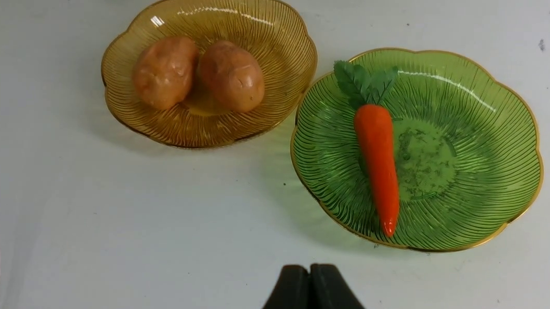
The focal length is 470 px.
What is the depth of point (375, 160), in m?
0.47
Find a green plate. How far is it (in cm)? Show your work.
Location: (500, 138)
Opposite edges: (291, 142), (540, 157)
Apparent span = sqrt((540 - 291)**2 + (157 - 142)**2) = 249 px
True span ~ 24.6 cm
Distance = focal length * true span / apparent span = 470 * 24.6 / 249 = 46.4 cm
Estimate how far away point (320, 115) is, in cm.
51.4
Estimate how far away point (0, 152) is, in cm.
54.8
